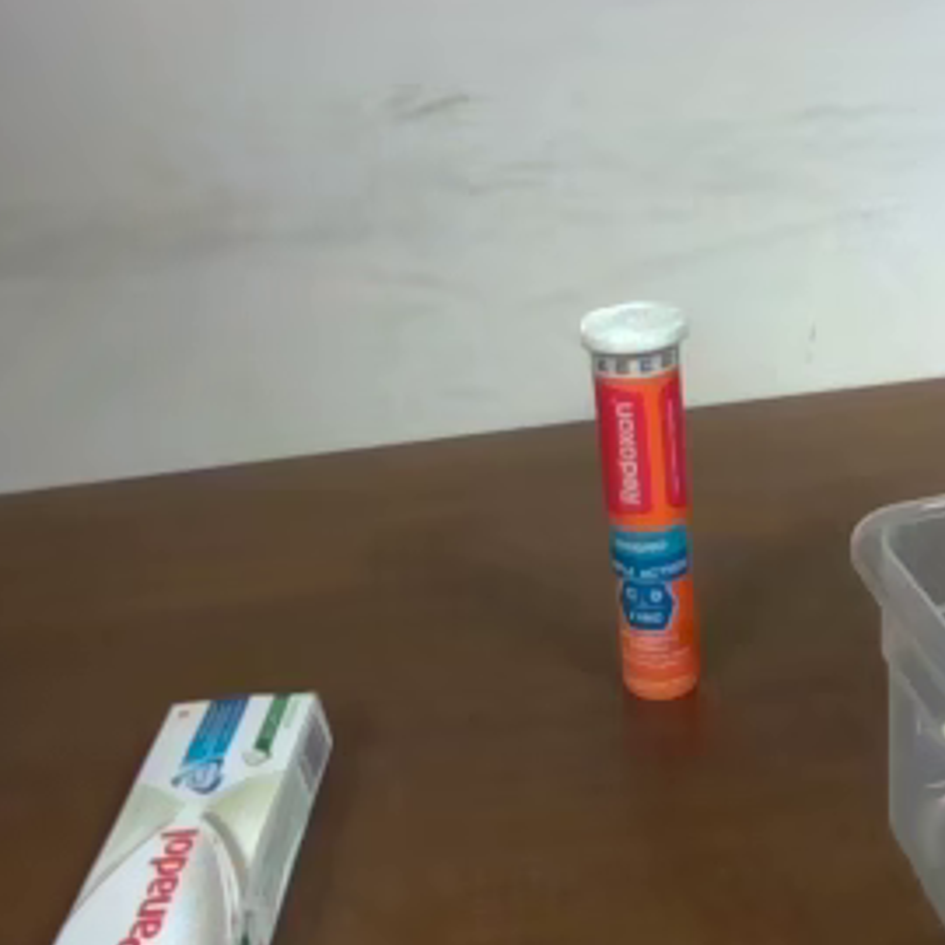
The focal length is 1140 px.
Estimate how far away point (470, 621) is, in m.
0.466
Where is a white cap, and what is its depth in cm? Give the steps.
Position in the image: (631, 327)
Opposite edges: (582, 329), (684, 329)
Size in the image = 684 - 582 = 102 px
Actual size ≈ 3.0 cm
Distance from the camera = focal length · actual size / size in the image = 1140 · 3.0 / 102 = 33.5 cm
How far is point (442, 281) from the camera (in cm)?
58.2
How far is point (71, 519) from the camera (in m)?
0.587
